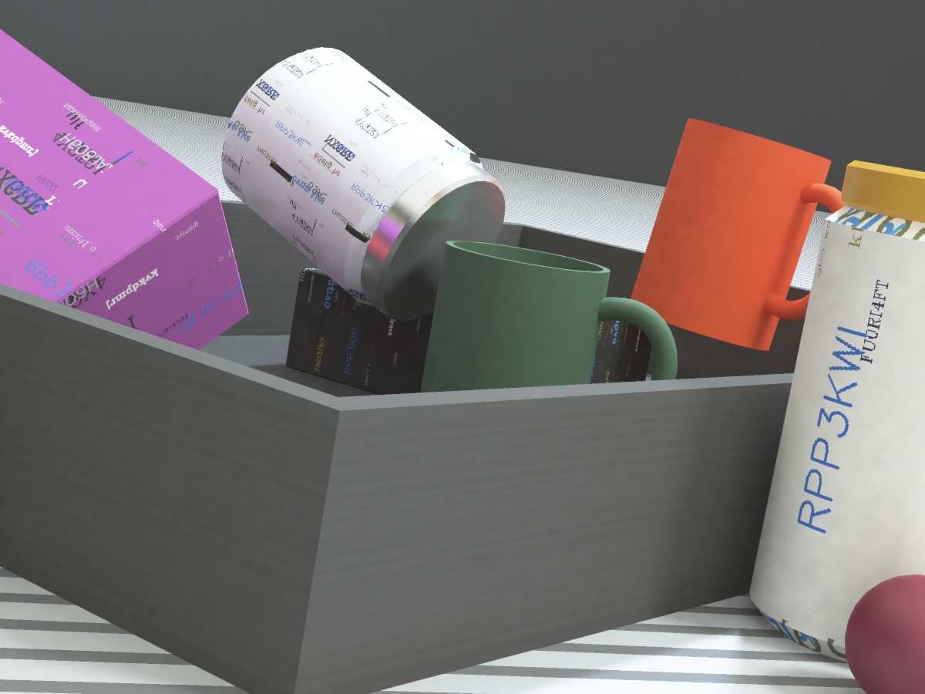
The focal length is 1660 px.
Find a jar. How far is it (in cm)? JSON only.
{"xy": [358, 179], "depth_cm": 72.8}
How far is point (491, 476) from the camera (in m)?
0.439
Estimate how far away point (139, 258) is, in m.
0.543
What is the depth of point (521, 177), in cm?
354.3
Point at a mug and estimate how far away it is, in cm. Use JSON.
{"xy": [732, 234], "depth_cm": 84.5}
